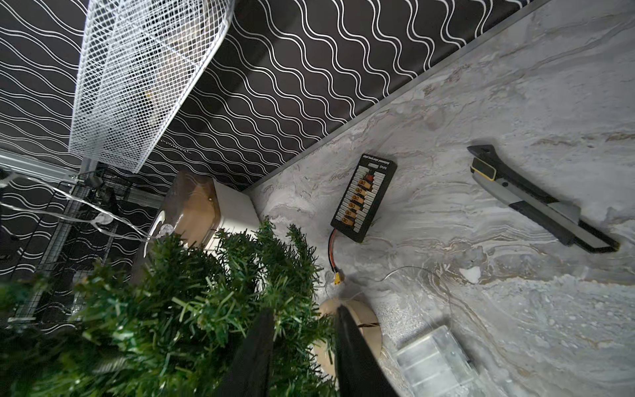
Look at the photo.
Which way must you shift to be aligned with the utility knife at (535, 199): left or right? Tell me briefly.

Confirmed: right.

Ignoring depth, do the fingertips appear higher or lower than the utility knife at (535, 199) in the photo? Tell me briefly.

The fingertips are lower in the photo.

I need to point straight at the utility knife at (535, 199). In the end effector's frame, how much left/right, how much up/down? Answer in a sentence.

Go 24.8 centimetres right and 2.5 centimetres down.

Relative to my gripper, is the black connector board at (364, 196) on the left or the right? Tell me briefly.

Right, no doubt.

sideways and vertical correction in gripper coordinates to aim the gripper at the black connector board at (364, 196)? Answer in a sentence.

You'd move 9.9 centimetres right and 9.1 centimetres down.

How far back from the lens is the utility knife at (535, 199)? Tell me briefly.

Looks like 24.2 centimetres.

